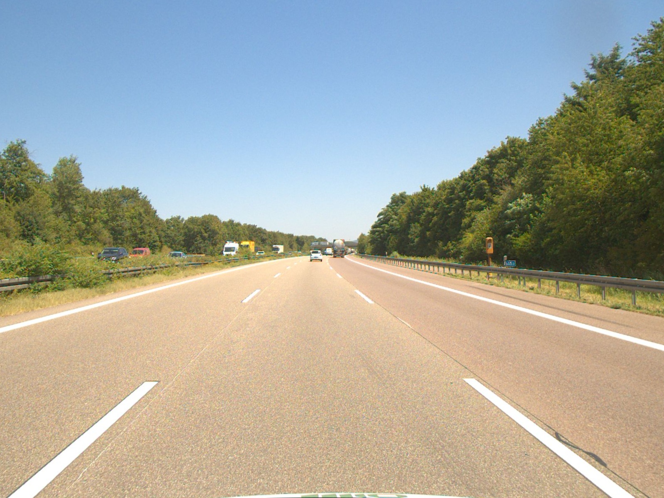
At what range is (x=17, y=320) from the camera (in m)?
14.1

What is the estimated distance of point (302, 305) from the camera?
61.2 ft

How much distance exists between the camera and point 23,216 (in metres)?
74.3

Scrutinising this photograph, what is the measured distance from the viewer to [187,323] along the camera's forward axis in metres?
13.7

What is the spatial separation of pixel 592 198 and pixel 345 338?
26379 millimetres

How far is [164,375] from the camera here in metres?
8.08

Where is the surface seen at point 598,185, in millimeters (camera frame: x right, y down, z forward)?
(13165, -2979, 33352)

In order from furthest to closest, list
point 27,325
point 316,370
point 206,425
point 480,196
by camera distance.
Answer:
point 480,196, point 27,325, point 316,370, point 206,425

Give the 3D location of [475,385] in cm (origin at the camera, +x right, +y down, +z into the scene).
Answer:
(164, 149, 771)

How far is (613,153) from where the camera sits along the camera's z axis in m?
34.3

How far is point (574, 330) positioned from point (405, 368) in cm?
576

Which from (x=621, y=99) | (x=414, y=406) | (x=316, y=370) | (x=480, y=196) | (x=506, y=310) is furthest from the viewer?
(x=480, y=196)

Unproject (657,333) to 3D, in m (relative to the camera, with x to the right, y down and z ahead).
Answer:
(6.16, 1.53, 12.81)

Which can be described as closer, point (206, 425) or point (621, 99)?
point (206, 425)

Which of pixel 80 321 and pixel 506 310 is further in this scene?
pixel 506 310

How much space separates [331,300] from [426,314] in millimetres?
4849

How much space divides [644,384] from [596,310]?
1029 cm

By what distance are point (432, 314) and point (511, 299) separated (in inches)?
253

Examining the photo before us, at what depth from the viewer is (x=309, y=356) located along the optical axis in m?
9.63

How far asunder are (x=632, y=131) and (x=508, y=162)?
130ft

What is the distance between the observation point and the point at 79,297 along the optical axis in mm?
20254

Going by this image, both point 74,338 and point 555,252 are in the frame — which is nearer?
point 74,338

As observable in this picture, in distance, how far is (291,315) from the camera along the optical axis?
624 inches
